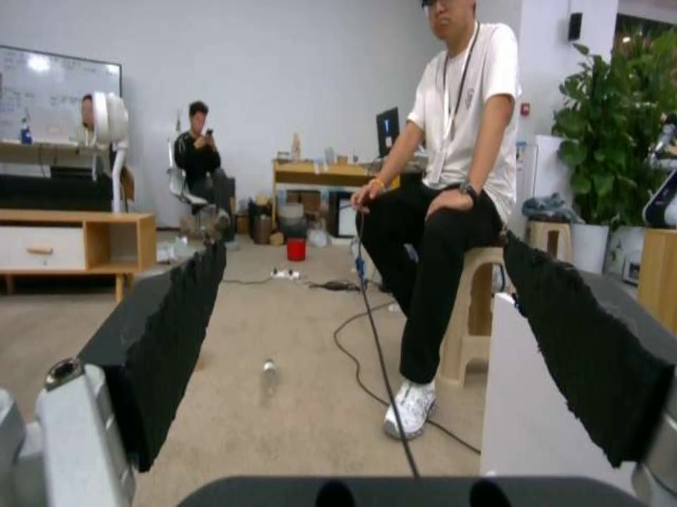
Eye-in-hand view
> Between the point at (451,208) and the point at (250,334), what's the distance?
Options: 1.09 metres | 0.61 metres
1.09 metres
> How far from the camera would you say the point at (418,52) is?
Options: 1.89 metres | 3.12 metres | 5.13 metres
5.13 metres
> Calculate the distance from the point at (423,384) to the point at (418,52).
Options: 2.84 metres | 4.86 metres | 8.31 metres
4.86 metres
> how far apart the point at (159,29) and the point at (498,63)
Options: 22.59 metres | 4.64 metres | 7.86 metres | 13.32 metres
4.64 metres
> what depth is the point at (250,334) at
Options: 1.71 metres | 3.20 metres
1.71 metres
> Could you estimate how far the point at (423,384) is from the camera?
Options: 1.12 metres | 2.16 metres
1.12 metres
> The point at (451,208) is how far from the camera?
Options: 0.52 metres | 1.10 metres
1.10 metres
